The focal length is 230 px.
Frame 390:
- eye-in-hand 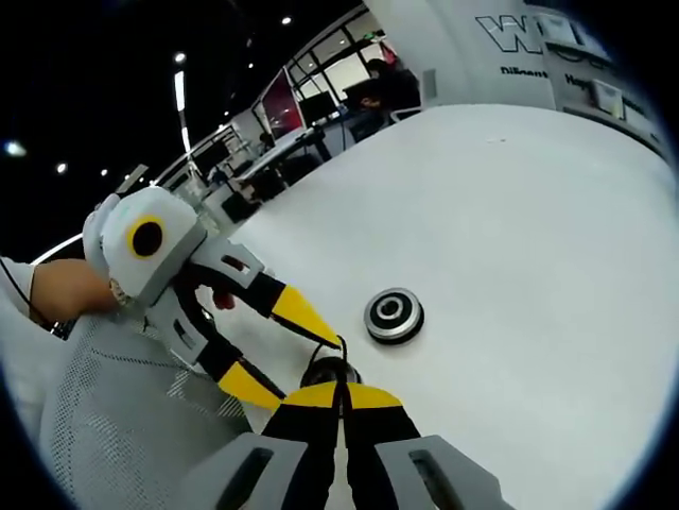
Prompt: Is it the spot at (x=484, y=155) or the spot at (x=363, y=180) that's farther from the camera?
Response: the spot at (x=363, y=180)

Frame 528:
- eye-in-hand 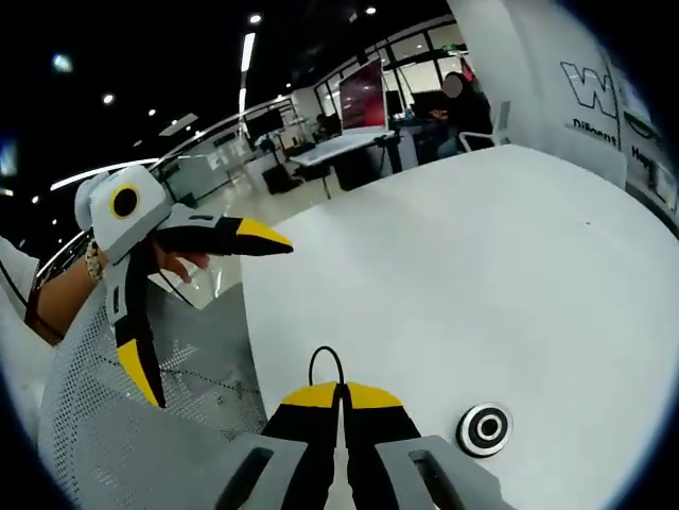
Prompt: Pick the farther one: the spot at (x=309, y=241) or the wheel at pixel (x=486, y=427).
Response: the spot at (x=309, y=241)

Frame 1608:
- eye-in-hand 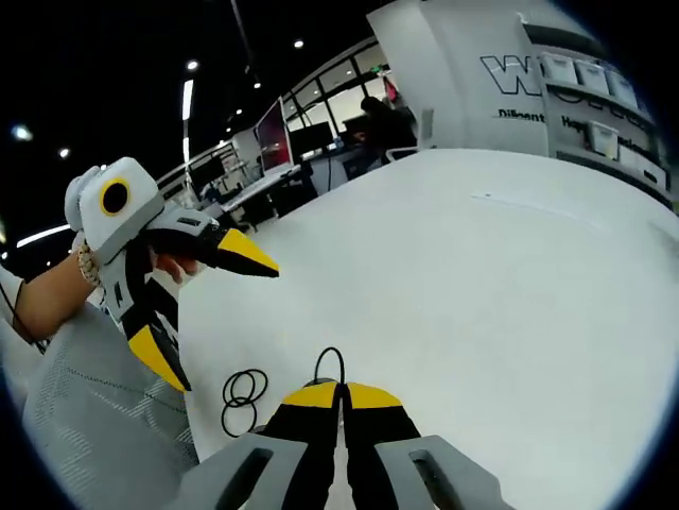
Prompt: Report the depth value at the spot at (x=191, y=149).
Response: around 3282 mm

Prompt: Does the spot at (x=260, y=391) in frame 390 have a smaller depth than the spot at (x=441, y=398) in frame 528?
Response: yes

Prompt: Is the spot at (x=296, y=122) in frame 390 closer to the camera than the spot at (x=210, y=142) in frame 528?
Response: yes

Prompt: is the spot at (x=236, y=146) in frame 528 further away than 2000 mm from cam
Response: yes

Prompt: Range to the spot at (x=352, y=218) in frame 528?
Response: around 413 mm

